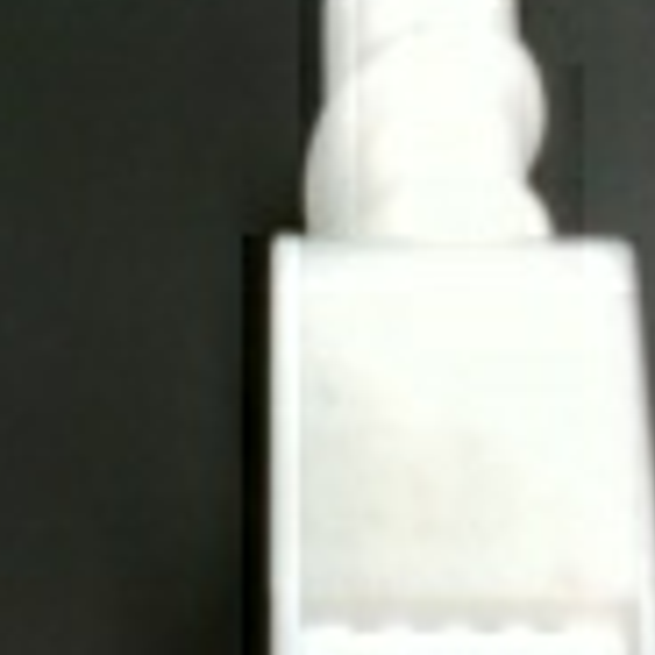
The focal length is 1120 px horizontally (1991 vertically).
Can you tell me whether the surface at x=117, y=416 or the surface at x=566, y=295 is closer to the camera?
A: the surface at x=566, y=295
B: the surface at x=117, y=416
A
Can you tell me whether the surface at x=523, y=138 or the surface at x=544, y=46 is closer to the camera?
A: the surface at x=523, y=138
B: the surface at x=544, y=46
A
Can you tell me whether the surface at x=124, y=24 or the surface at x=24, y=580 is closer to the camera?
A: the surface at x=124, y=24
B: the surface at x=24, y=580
B
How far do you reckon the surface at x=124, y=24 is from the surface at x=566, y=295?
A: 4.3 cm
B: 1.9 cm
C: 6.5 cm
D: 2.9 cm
C
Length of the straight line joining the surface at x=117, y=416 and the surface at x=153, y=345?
0.6 cm
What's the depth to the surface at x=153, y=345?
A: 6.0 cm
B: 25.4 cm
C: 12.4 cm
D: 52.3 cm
C
